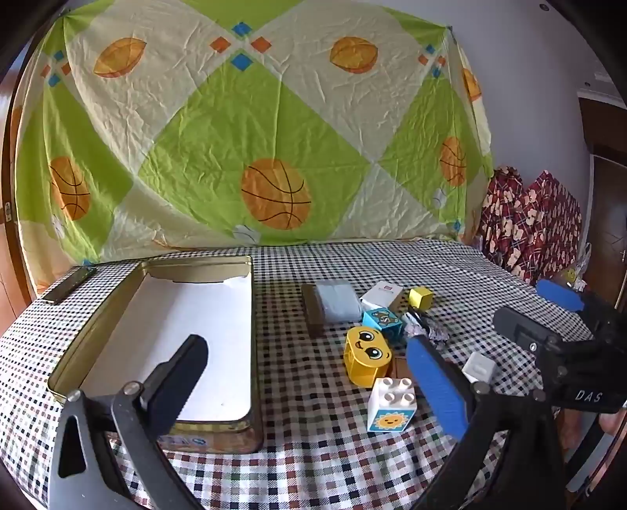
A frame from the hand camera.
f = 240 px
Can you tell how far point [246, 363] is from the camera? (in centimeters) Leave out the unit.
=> 22.0
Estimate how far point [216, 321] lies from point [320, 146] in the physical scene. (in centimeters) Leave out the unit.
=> 40.9
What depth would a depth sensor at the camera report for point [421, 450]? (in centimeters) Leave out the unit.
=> 13.2
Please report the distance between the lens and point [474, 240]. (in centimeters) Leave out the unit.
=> 74.0
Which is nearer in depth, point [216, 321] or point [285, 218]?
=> point [216, 321]
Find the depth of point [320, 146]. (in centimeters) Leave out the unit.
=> 47.4
